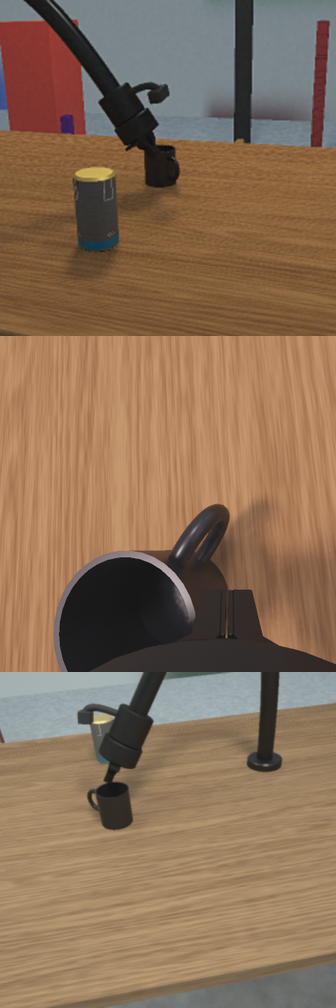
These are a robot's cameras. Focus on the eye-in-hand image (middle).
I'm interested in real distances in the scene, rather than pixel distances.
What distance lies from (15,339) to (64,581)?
9.38 inches

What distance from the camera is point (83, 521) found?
238 millimetres

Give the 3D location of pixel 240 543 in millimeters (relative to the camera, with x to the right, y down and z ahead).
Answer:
(52, 28, 185)

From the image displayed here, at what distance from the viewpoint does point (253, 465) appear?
190 millimetres

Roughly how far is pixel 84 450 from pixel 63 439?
0.081ft

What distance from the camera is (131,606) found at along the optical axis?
0.20 m

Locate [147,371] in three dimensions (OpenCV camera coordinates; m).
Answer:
(-0.014, -0.110, 0.238)

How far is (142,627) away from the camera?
19.6 cm

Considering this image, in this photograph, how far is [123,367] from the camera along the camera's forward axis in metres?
0.25

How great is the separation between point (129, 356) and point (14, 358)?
122mm

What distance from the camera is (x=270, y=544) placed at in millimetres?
177

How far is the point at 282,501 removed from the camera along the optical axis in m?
0.18

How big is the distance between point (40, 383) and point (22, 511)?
11.8 cm

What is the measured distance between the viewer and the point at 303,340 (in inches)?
7.49

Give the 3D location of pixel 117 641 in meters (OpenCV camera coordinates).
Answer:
(-0.027, 0.081, 0.168)

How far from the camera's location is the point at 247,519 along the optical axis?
7.32 inches
